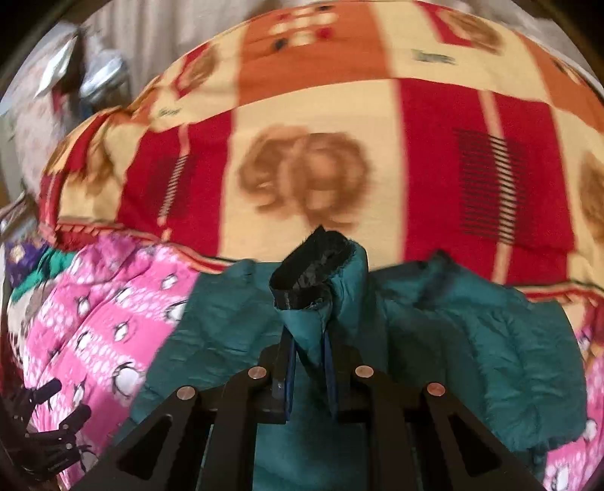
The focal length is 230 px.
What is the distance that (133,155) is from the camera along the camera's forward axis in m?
0.37

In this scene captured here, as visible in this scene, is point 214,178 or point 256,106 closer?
point 256,106

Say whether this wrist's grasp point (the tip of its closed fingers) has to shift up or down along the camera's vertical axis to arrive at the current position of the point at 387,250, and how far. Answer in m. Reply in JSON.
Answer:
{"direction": "up", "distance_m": 0.055}

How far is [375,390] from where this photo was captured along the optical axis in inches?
2.53

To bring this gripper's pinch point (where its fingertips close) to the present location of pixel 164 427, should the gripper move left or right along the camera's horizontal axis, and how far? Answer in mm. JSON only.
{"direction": "left", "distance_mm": 43}

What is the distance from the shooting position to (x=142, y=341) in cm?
26.4

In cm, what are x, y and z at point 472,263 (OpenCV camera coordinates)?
(20.6, -0.3, 23.0)

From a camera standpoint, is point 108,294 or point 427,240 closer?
point 427,240

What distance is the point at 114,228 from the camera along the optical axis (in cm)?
35.5

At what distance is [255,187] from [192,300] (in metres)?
0.18

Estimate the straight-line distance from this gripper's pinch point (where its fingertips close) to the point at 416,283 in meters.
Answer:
0.17

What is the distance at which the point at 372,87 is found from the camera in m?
0.24

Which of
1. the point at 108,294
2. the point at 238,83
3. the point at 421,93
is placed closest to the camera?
the point at 421,93

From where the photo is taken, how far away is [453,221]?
0.23m

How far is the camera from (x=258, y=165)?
322 millimetres

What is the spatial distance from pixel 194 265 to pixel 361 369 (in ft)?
1.22

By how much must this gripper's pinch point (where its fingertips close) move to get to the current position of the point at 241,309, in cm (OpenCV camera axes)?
(-7.1, 1.1, 12.0)

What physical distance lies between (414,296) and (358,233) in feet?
0.33

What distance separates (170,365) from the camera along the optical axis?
20.3 cm

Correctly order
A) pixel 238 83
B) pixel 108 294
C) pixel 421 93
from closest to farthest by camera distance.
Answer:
pixel 421 93, pixel 238 83, pixel 108 294

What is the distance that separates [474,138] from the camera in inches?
7.84

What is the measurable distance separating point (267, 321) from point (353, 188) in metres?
0.18

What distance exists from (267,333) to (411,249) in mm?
189

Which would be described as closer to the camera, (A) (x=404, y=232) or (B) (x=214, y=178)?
(A) (x=404, y=232)

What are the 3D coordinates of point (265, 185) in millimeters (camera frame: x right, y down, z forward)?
(-56, -117, 320)

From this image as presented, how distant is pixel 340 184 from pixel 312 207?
47mm

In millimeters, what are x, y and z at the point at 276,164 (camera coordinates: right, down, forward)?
(-39, -146, 309)
